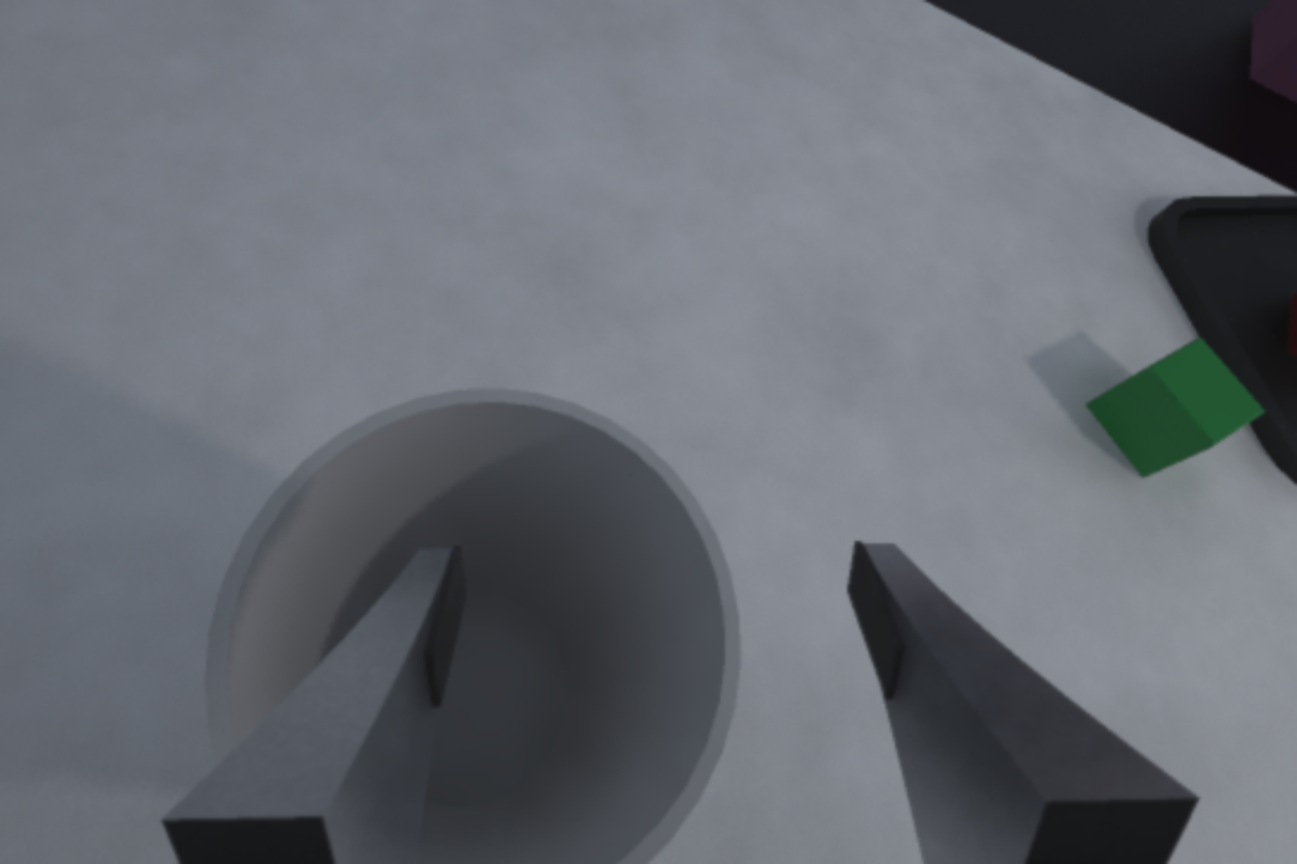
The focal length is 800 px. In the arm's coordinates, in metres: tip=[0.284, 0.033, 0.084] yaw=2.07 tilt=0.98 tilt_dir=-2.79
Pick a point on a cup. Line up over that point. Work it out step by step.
Cup: at (544, 647)
Spot straight below the gripper: (529, 698)
Offset right in the image ≈ 0.004 m
Offset up in the image ≈ 0.014 m
Image right, in the arm's axes = (cos(yaw), sin(yaw)) = (cos(2.07), sin(2.07)) = (-0.479, 0.878)
Image up, in the arm's axes = (-sin(yaw), cos(yaw)) = (-0.878, -0.479)
Move = offset right × image right + offset up × image up = 0.004 × (-0.479, 0.878) + 0.014 × (-0.878, -0.479) = (-0.014, -0.003) m
Goal = tip + move = (0.284, 0.033) + (-0.014, -0.003) = (0.270, 0.030) m
Length of the move = √((-0.014)² + (-0.003)²) = 0.014 m
Already lined up (within 0.02 m)? 0.014 < 0.02, so yes
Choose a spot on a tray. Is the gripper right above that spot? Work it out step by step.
Tray: at (1247, 324)
Spot straight below the gripper: (529, 698)
Offset right in the image ≈ 0.338 m
Offset up in the image ≈ 0.167 m
Image right, in the arm's axes = (cos(yaw), sin(yaw)) = (cos(2.07), sin(2.07)) = (-0.479, 0.878)
Image up, in the arm's axes = (-sin(yaw), cos(yaw)) = (-0.878, -0.479)
Move = offset right × image right + offset up × image up = 0.338 × (-0.479, 0.878) + 0.167 × (-0.878, -0.479) = (-0.309, 0.217) m
Goal = tip + move = (0.284, 0.033) + (-0.309, 0.217) = (-0.025, 0.250) m
Length of the move = √((-0.309)² + 0.217²) = 0.378 m
Lined up (within 0.02 m)? 0.378 ≥ 0.02, so no
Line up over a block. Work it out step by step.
Block: at (1173, 408)
Spot straight below the gripper: (529, 698)
Offset right in the image ≈ 0.239 m
Offset up in the image ≈ 0.101 m
Image right, in the arm's axes = (cos(yaw), sin(yaw)) = (cos(2.07), sin(2.07)) = (-0.479, 0.878)
Image up, in the arm's axes = (-sin(yaw), cos(yaw)) = (-0.878, -0.479)
Move = offset right × image right + offset up × image up = 0.239 × (-0.479, 0.878) + 0.101 × (-0.878, -0.479) = (-0.203, 0.161) m
Goal = tip + move = (0.284, 0.033) + (-0.203, 0.161) = (0.081, 0.194) m
Length of the move = √((-0.203)² + 0.161²) = 0.259 m
Already lined up (within 0.02 m)? 0.259 ≥ 0.02, so no
